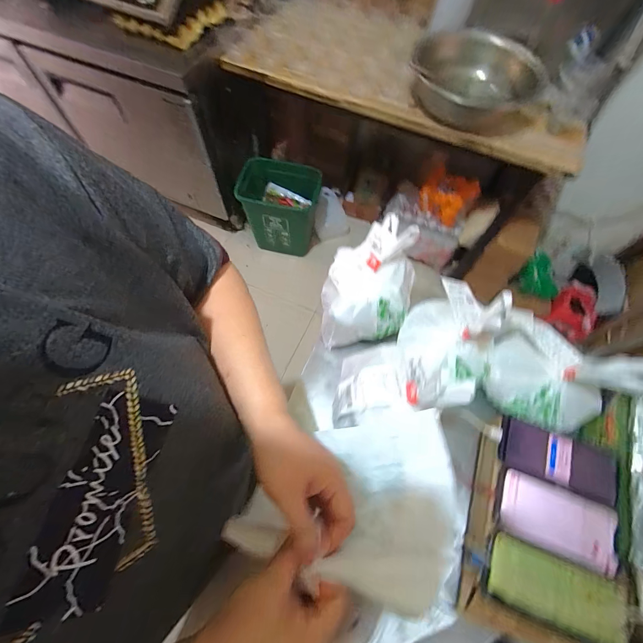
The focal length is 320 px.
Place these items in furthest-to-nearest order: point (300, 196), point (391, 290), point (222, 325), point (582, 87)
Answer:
point (300, 196), point (582, 87), point (391, 290), point (222, 325)

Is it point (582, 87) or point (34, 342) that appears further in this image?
point (582, 87)

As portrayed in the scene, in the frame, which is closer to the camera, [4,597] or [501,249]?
[4,597]

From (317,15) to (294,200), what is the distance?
65.3cm

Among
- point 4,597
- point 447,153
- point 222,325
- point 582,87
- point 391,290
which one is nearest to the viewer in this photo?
point 4,597

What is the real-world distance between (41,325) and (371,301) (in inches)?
17.41

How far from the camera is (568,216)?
1.26 metres

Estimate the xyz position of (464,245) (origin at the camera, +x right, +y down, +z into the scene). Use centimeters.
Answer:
(63.0, -33.4, 139.3)

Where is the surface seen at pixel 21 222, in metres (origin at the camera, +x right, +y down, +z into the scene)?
(-0.165, -0.054, 0.174)

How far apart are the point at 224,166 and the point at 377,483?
1.36 metres

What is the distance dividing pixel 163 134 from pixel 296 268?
30.74 inches

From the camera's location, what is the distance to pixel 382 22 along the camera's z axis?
42.54 inches

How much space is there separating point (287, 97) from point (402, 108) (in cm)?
75.3

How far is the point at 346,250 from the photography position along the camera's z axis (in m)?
0.58

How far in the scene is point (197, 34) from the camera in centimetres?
100.7

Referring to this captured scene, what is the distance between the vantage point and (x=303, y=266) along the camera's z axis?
163.4cm

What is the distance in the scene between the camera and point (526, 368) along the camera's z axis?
0.53 metres

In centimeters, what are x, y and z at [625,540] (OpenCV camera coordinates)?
(40.6, 29.3, 42.2)

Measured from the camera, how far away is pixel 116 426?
0.21 metres

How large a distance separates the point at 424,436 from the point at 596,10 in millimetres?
1672

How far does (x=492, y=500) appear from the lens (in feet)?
1.43

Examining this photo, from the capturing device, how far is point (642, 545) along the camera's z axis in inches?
16.92

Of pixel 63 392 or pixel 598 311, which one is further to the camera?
pixel 598 311
